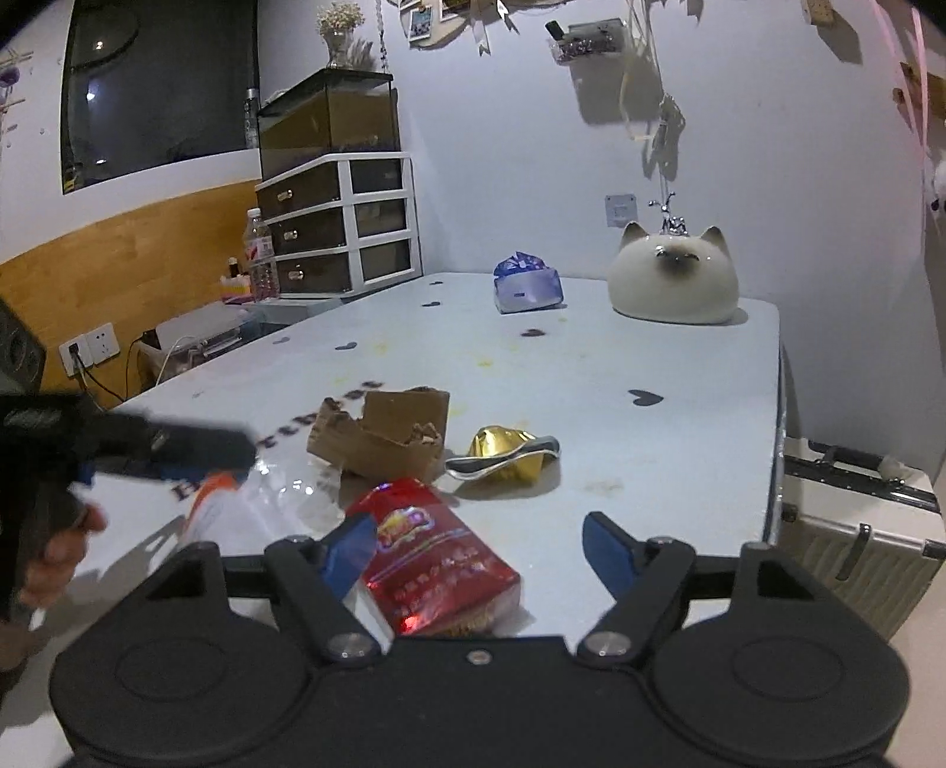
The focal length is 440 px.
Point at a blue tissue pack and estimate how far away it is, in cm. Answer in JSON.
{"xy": [524, 283], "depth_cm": 58.2}
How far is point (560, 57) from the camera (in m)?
0.54
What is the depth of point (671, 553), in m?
0.09
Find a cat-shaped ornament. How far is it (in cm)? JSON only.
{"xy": [671, 276], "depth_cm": 47.6}
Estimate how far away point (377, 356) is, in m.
0.49
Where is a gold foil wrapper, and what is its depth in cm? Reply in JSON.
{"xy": [494, 441], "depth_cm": 26.1}
